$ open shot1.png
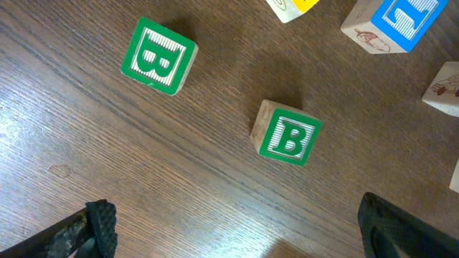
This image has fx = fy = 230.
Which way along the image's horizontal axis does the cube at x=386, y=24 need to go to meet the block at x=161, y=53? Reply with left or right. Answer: left
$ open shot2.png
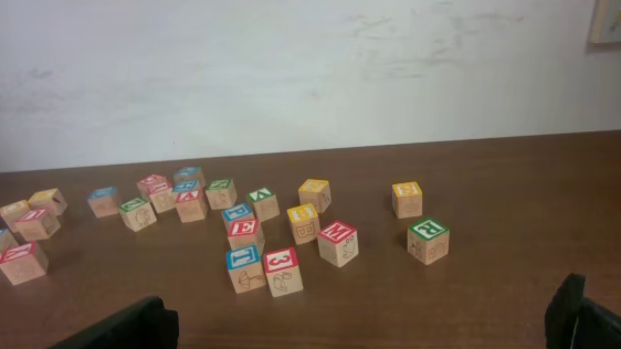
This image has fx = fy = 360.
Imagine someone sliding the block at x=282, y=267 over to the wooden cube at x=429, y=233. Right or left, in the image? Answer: right
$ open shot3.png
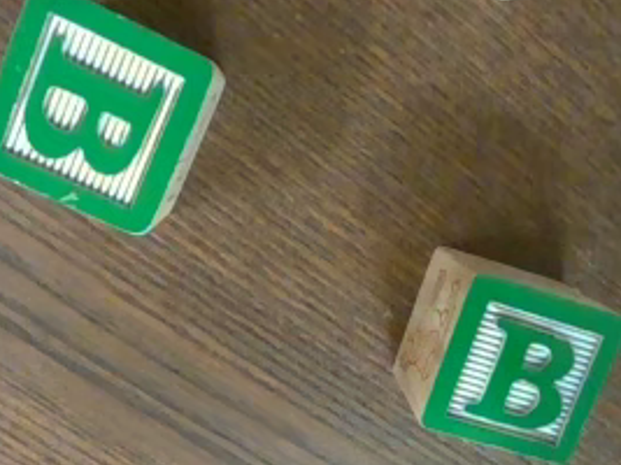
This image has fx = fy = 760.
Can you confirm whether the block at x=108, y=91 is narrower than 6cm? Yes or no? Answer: yes
